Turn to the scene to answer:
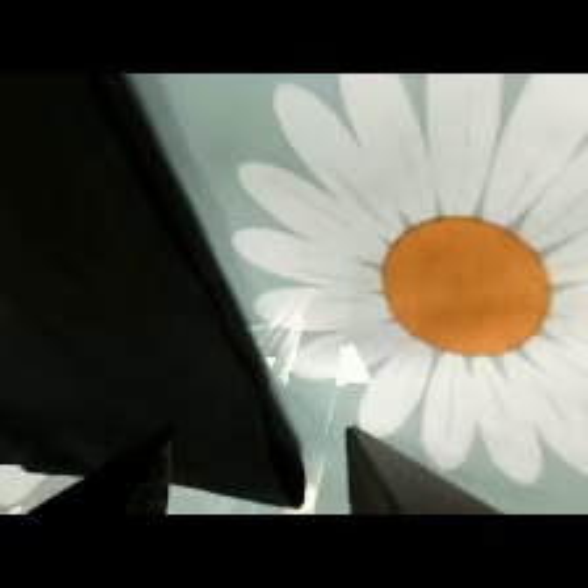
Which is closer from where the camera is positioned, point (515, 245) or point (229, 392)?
point (515, 245)

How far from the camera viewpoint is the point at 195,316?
0.708 ft

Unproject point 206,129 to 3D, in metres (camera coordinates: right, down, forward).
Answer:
(-0.014, -0.054, 0.166)

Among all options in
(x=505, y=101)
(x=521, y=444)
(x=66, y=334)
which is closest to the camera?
(x=505, y=101)

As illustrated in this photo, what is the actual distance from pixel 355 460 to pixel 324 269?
59 millimetres

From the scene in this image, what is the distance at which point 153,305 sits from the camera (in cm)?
22.2

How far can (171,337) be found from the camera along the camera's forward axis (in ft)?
0.752

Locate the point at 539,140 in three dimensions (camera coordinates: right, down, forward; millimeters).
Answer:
(61, -40, 131)

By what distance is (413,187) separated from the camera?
0.149m

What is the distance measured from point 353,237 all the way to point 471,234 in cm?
3.1

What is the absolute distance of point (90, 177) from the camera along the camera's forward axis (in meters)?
0.196

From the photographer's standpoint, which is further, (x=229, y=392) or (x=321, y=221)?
(x=229, y=392)

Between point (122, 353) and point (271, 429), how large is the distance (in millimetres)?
70

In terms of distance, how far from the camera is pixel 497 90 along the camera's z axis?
0.128 meters

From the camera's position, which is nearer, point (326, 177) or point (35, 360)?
point (326, 177)

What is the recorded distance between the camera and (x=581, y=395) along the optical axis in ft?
0.543

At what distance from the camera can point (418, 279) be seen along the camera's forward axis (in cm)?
16.5

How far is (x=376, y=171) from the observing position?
15.1 cm

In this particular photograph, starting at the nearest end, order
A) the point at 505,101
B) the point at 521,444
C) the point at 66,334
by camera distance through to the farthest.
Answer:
the point at 505,101
the point at 521,444
the point at 66,334

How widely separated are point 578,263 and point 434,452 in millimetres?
86

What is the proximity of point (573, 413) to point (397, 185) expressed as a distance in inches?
3.28

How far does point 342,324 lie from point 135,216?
0.076m

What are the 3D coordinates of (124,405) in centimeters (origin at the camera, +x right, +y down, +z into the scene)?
(-6.0, 3.6, 27.5)
